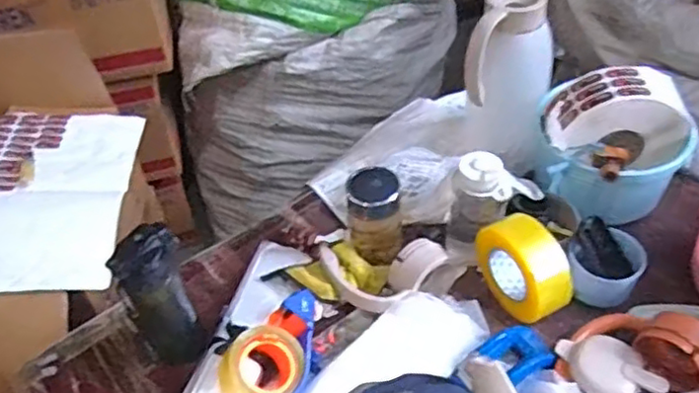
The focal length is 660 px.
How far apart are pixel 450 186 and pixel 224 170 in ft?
2.67

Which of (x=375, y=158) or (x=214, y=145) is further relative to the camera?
(x=214, y=145)

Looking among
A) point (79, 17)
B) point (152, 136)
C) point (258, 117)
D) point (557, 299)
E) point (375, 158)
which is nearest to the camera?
point (557, 299)

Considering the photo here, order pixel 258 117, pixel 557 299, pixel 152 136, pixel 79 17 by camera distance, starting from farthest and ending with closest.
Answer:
1. pixel 258 117
2. pixel 152 136
3. pixel 79 17
4. pixel 557 299

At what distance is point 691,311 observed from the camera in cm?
80.7

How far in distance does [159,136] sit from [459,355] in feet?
2.72

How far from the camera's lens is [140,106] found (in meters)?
1.28

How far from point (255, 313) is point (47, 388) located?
0.27 m

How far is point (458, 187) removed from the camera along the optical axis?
2.806 feet

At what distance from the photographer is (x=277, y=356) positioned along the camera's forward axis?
0.79m

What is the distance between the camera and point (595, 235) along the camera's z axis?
34.38 inches

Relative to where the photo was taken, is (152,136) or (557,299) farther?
(152,136)

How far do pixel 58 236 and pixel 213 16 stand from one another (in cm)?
55.9

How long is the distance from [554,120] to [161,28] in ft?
2.58

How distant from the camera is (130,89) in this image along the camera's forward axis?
128.9cm

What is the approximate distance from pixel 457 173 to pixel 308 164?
69.1cm

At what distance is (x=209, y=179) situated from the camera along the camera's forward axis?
156.5 centimetres

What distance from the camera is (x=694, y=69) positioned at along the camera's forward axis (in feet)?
4.36

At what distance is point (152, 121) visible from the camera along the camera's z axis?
1311mm

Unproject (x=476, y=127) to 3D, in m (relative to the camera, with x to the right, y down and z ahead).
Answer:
(0.203, -0.110, 1.054)

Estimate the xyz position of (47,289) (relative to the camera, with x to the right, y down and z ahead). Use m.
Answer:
(-0.451, 0.140, 0.983)

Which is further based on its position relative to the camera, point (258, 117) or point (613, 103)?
point (258, 117)

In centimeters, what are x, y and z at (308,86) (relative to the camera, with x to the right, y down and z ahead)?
(-8.8, -23.6, 140.8)
